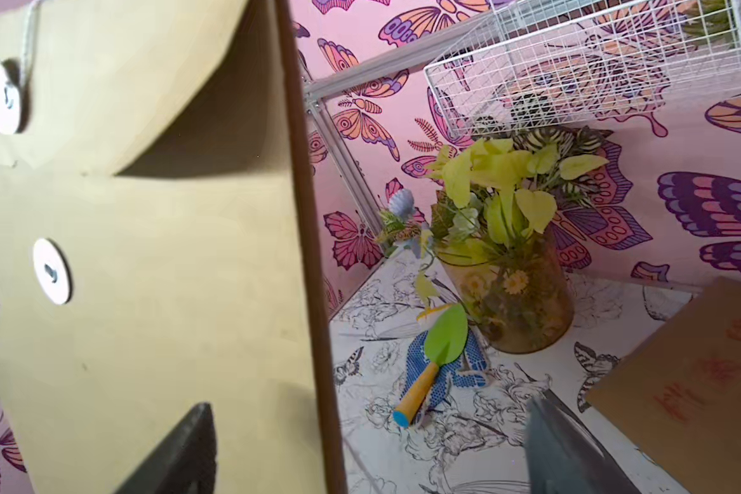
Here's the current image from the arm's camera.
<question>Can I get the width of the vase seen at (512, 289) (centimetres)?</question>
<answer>Measured across, the vase seen at (512, 289) comes to 13.9 centimetres.</answer>
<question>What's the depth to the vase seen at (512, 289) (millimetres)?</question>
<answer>The depth of the vase seen at (512, 289) is 560 millimetres.</answer>
